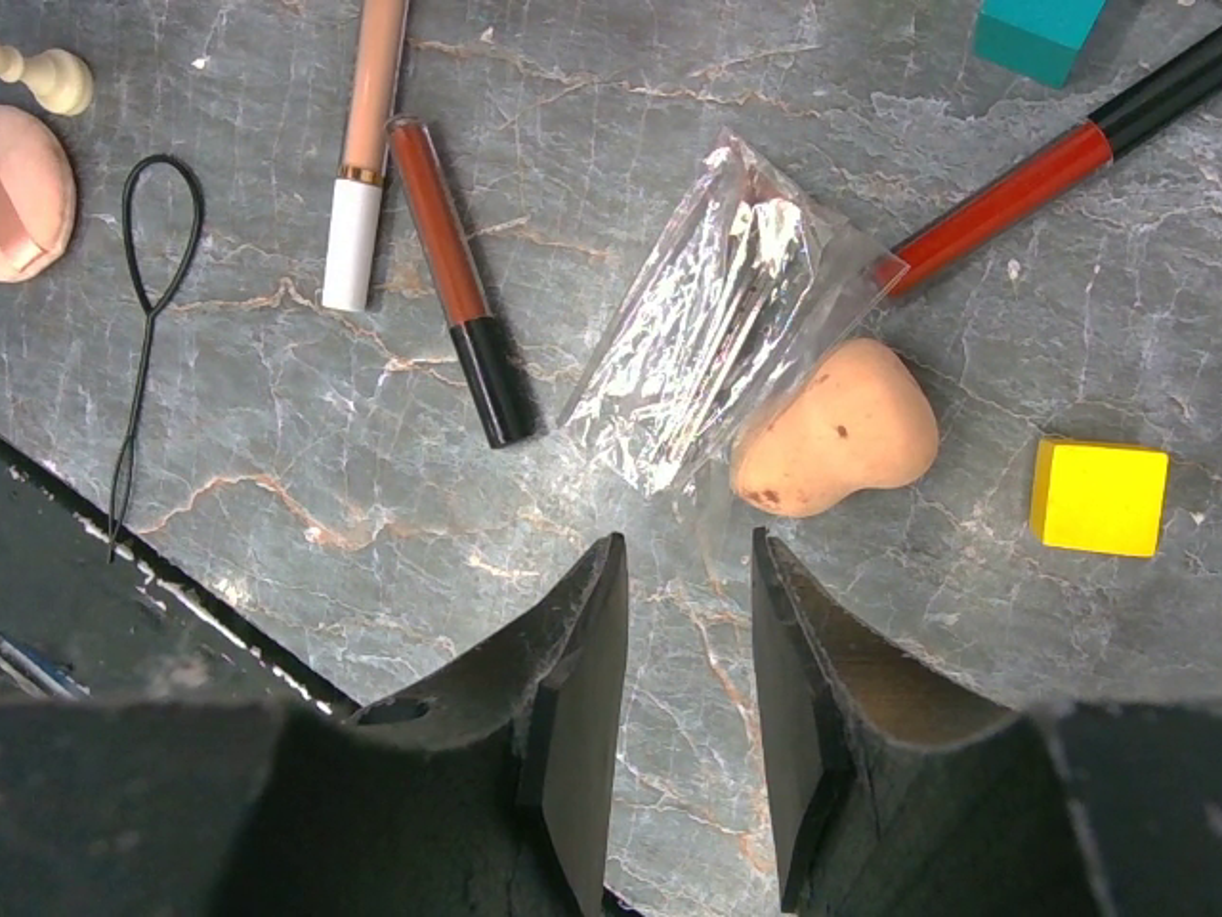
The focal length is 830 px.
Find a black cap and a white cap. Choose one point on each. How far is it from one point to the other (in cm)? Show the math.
Black cap: pixel (495, 383), depth ~ 24.6 cm
White cap: pixel (354, 205), depth ~ 25.1 cm
Difference in the image plane ~ 7.1 cm
Depth difference = 25.1 - 24.6 = 0.5 cm
Total distance = sqrt(difference in the image plane**2 + depth difference**2) = sqrt(7.1**2 + 0.5**2) = 7.1 cm
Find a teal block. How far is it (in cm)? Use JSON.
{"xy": [1030, 39], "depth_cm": 19.3}
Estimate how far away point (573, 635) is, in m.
0.096
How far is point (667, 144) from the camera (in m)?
0.237
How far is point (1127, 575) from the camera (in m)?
0.218
